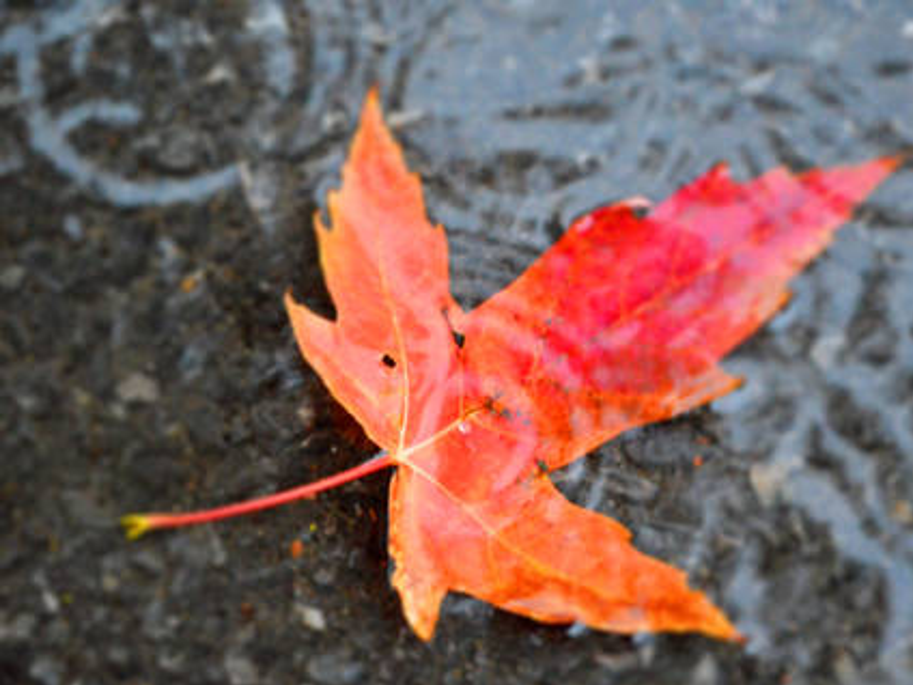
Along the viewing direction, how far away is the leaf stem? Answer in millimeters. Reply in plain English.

Looking through the camera, the leaf stem is about 216 mm away.

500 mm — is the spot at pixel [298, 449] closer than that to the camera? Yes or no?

Yes.

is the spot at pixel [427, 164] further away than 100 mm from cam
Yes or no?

Yes.

